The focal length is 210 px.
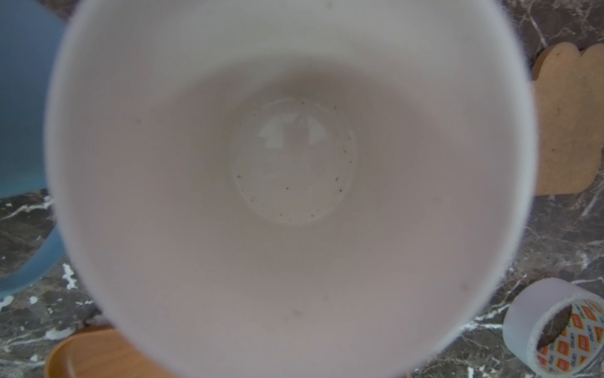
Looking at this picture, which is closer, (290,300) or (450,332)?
(450,332)

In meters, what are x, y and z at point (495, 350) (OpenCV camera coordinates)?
(0.223, 0.166, 0.233)

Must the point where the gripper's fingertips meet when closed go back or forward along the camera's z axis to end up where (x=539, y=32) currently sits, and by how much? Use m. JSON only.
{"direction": "forward", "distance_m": 0.082}

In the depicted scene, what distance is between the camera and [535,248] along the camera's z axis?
0.21 meters

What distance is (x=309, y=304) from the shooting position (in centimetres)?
6.9

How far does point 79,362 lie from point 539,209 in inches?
17.38

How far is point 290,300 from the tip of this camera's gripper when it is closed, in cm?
2.8

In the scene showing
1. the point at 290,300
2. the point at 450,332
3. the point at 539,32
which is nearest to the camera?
the point at 450,332

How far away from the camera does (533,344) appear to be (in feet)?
0.67

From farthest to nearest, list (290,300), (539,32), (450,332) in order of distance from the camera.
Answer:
(539,32) → (290,300) → (450,332)

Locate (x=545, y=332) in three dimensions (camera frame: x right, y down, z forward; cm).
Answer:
(27.9, 14.9, 23.5)

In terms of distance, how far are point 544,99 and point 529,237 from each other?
0.401 ft

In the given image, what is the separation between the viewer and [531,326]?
206mm

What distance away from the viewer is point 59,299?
0.17 metres

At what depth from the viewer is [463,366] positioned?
232 millimetres

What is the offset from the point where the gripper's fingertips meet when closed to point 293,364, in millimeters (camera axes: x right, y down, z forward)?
(1, -10, -42)

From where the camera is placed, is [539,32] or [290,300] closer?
[290,300]

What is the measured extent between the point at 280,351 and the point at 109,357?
223mm

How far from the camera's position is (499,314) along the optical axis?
0.22 metres

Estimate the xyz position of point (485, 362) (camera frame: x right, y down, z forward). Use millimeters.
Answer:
(213, 180, 234)

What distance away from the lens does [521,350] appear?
215 mm

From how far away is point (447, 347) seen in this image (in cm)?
22.4

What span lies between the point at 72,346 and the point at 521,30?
0.45 metres

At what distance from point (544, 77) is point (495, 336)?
24.2 centimetres

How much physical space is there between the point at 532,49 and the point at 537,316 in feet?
0.75
